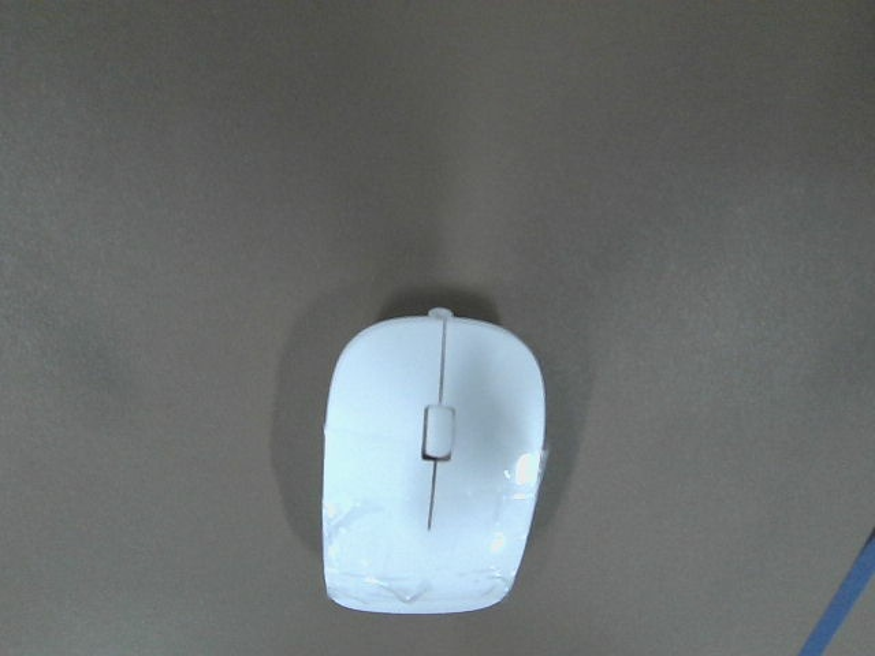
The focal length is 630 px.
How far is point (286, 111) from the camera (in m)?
0.122
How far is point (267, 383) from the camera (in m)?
0.159
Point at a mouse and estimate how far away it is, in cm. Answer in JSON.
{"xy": [432, 468], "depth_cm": 14.2}
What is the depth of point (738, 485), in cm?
18.5
